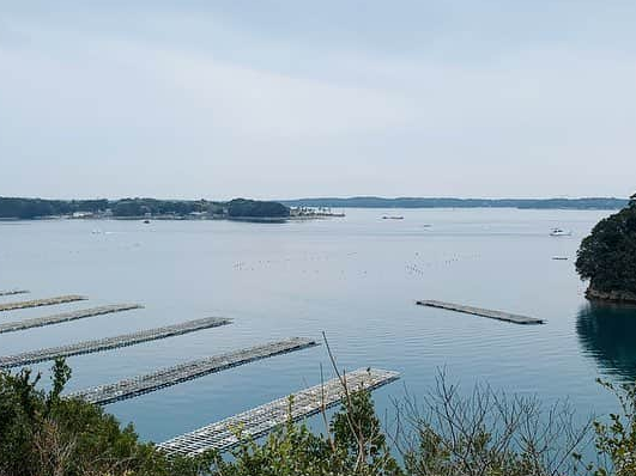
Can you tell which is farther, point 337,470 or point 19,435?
point 19,435

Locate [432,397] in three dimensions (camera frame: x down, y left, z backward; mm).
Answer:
(6897, -4928, -30563)

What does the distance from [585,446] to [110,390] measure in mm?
22510

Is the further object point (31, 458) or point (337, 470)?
point (31, 458)

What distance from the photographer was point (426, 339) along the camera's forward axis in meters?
46.9

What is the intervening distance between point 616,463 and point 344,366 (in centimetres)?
3088

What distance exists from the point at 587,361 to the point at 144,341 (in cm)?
2793

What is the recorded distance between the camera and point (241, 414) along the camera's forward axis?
31.0 m

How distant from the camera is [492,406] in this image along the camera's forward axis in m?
27.2

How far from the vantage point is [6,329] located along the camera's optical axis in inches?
1914

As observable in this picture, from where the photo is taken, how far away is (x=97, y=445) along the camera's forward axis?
14.4 meters

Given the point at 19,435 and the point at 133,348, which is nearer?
the point at 19,435

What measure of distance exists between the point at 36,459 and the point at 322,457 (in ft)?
24.2

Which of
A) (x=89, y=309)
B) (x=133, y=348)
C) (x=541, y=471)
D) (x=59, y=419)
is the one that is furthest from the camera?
(x=89, y=309)

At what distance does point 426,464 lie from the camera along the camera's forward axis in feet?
30.4

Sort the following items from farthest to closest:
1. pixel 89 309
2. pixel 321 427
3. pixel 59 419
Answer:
pixel 89 309
pixel 321 427
pixel 59 419

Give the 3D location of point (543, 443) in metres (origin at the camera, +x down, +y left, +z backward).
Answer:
(5.59, -6.13, -19.58)

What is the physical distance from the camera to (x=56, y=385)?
47.2ft

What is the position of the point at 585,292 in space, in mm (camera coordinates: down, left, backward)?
(5144, -25817, -68510)

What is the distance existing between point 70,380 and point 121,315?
20.0 meters

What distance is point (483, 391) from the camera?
32477mm

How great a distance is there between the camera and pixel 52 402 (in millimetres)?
15445

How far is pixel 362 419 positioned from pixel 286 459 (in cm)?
566
